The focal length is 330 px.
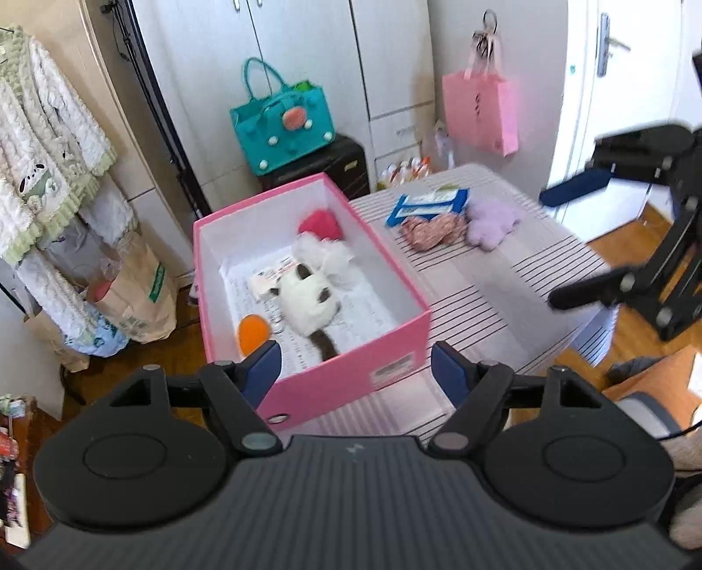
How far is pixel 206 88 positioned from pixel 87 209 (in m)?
0.590

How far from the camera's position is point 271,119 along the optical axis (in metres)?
0.862

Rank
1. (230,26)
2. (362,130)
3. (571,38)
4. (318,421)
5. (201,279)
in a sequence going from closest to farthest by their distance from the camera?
(318,421) < (201,279) < (571,38) < (230,26) < (362,130)

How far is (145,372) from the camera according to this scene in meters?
0.087

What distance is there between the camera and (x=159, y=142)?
1.093 m

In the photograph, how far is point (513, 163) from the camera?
3.391 feet

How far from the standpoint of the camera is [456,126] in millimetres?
1128

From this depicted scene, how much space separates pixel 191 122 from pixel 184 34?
30.8 cm

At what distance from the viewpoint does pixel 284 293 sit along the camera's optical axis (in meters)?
0.375

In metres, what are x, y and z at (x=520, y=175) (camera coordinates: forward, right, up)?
(1.027, 0.595, 0.340)

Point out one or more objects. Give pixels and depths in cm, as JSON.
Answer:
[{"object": "white plush", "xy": [307, 298], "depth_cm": 37.0}, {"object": "striped table", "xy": [505, 298], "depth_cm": 40.4}, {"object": "orange ball", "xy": [252, 334], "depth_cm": 38.2}, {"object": "red toy", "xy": [320, 224], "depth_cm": 48.4}, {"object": "scrunchie", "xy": [432, 233], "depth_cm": 44.8}, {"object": "purple plush", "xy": [492, 224], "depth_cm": 46.1}]

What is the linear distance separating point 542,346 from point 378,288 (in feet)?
0.730

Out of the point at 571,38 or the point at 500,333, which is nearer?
the point at 500,333

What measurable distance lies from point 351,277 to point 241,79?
0.849 meters

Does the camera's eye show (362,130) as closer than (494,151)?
No

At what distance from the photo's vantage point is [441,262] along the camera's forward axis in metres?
0.462

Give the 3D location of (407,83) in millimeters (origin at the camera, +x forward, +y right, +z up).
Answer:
(1170, 223, 767)

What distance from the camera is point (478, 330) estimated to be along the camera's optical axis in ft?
1.240
